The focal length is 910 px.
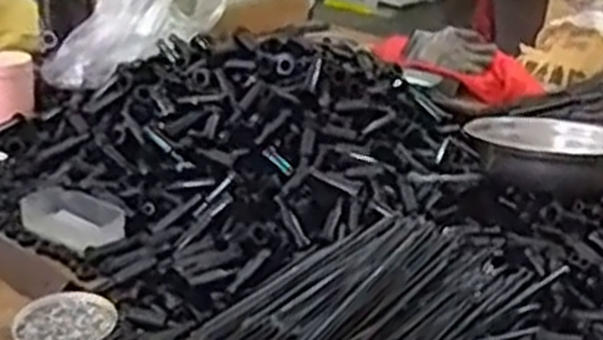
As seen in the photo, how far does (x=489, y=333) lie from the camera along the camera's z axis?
80.9 centimetres

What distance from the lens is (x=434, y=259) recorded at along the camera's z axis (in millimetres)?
874

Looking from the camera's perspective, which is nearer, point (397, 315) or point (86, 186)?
point (397, 315)

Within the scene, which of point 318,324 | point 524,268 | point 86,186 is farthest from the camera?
point 86,186

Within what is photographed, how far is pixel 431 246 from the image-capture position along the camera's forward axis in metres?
0.890

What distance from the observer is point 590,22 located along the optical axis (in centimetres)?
228.7

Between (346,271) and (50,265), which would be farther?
(50,265)

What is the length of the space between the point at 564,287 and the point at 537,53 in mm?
1685

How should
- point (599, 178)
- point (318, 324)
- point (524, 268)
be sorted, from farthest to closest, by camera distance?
1. point (599, 178)
2. point (524, 268)
3. point (318, 324)

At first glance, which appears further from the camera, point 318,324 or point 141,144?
point 141,144

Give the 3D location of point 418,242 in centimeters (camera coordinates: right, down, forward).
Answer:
(11.5, 7.1, 89.7)

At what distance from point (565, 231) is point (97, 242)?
0.491m

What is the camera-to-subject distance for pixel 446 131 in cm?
113.4

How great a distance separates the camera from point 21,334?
2.851 feet

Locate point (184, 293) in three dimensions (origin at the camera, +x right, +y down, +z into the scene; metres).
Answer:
(-0.111, 0.118, 0.900)

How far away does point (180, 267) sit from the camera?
3.081 feet

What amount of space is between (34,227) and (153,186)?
135mm

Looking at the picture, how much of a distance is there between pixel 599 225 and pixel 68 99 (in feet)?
2.385

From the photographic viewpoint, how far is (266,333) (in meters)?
0.799

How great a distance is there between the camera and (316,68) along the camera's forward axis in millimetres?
1129

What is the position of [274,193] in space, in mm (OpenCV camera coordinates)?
(-29, 26, 1013)

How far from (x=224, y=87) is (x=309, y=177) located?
0.183 m

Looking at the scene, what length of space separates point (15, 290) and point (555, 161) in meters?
0.567
